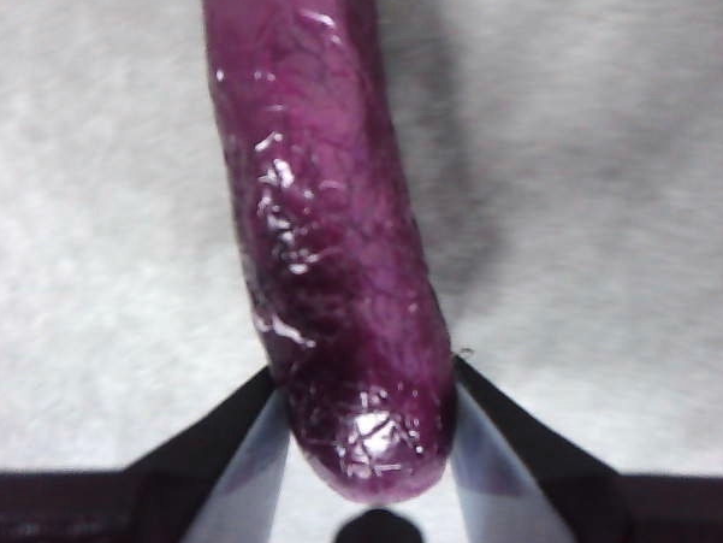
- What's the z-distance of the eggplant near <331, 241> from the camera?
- 9.1 cm
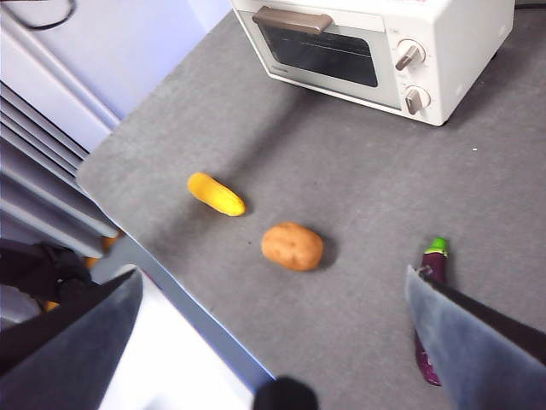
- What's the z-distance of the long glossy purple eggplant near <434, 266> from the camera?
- 45.0 cm
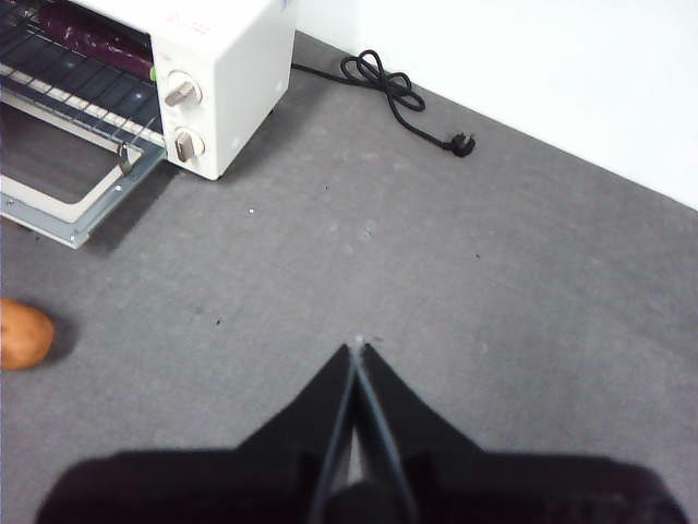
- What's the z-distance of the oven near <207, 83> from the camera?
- 47.4 cm
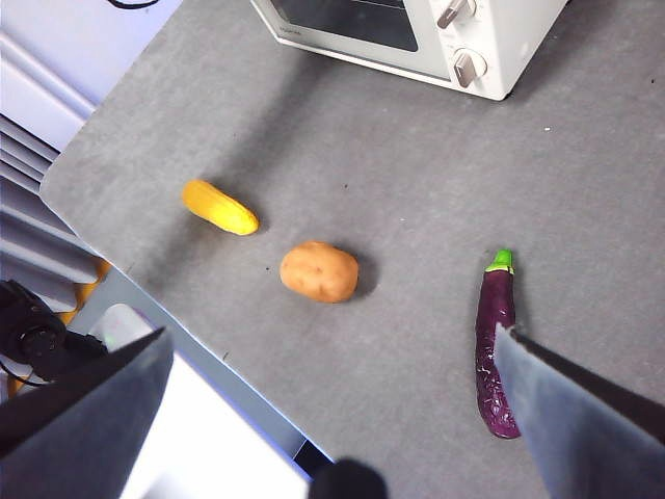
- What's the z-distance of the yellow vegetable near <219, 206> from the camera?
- 59.1 cm
